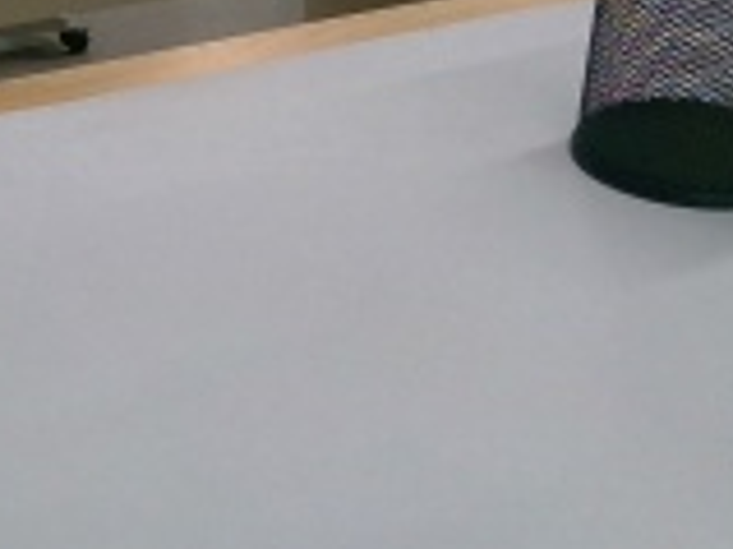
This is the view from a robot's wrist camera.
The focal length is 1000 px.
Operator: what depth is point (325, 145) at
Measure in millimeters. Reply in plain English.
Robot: Measured from the camera, point (325, 145) is 410 millimeters away.
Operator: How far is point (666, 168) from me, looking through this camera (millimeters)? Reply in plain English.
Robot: From the viewpoint of this photo, point (666, 168) is 370 millimeters away.
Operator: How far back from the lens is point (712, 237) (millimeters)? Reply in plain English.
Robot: The camera is separated from point (712, 237) by 355 millimeters.
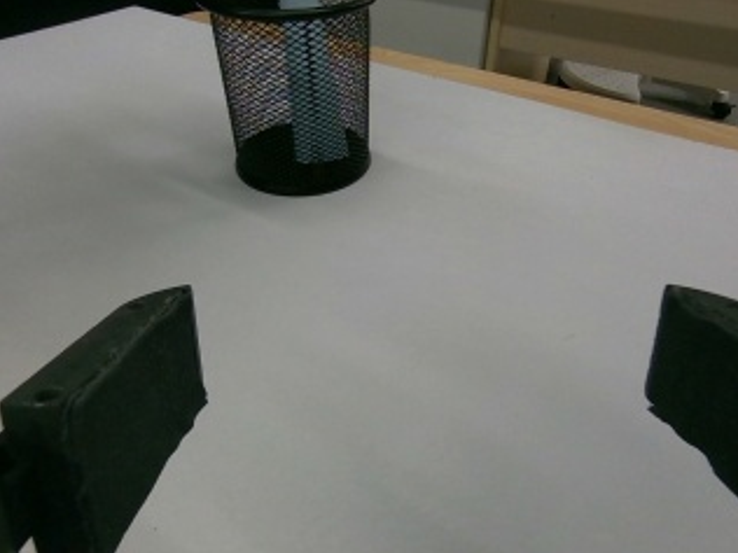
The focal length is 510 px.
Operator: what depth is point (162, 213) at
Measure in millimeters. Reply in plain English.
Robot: Measured from the camera, point (162, 213) is 277 millimeters away.
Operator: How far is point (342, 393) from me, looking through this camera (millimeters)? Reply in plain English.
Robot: From the viewpoint of this photo, point (342, 393) is 188 millimeters away.
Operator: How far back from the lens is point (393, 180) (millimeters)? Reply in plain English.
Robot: The camera is separated from point (393, 180) by 301 millimeters.
